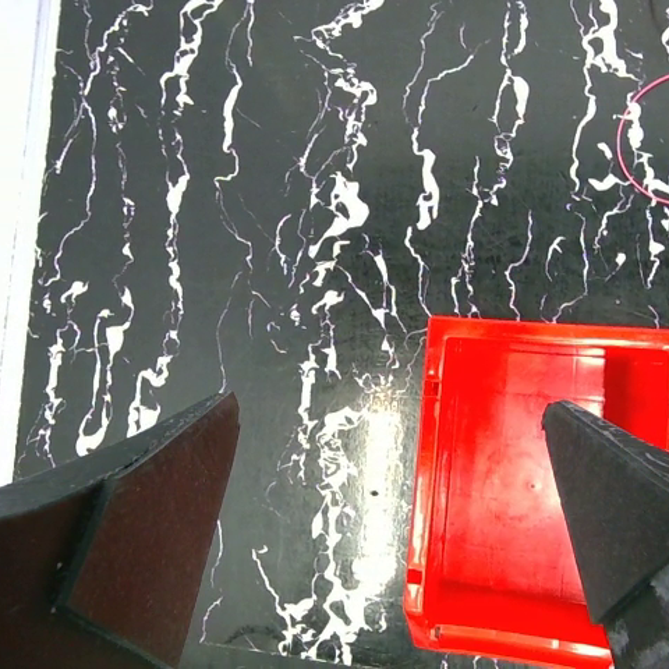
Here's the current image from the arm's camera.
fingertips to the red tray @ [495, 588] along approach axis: 0.5 in
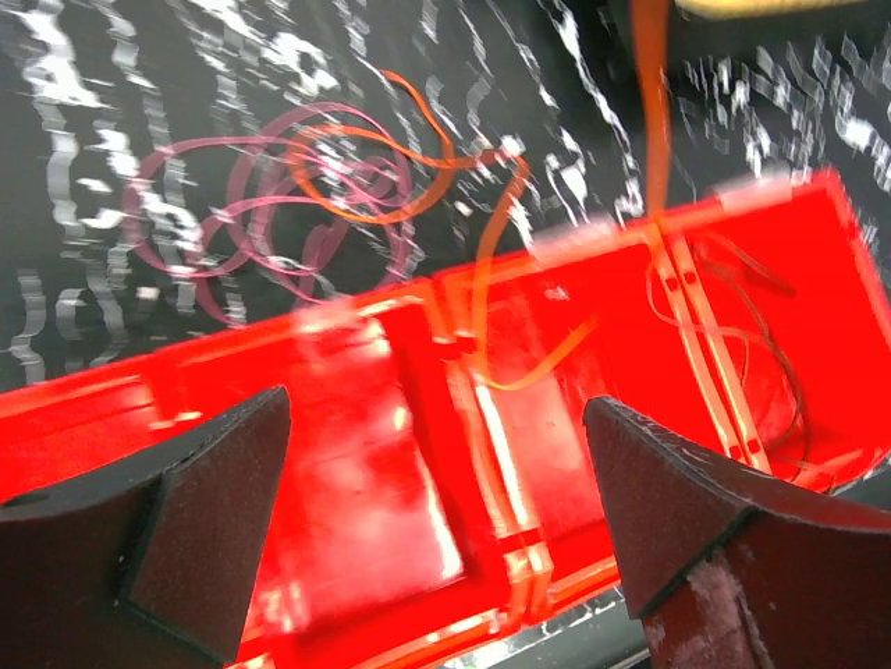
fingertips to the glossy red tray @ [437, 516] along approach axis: 1.6 in
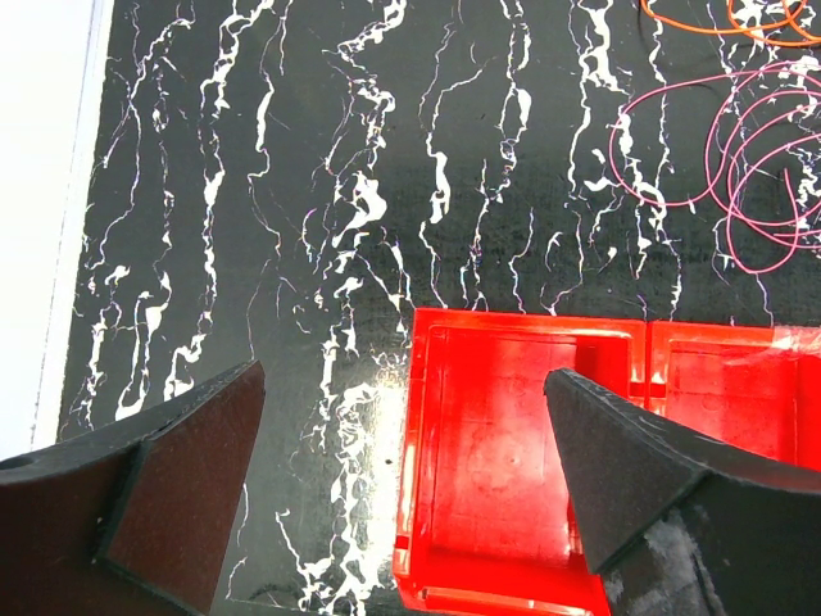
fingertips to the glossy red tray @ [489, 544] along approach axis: 0.5 in
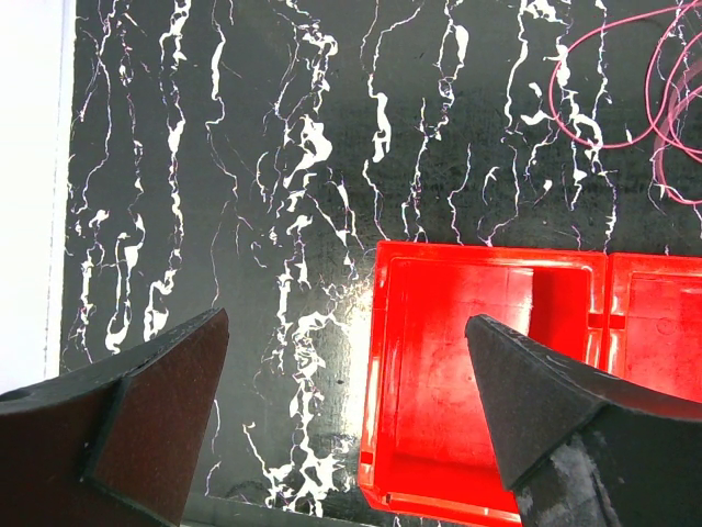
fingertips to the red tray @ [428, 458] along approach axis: 0.5 in
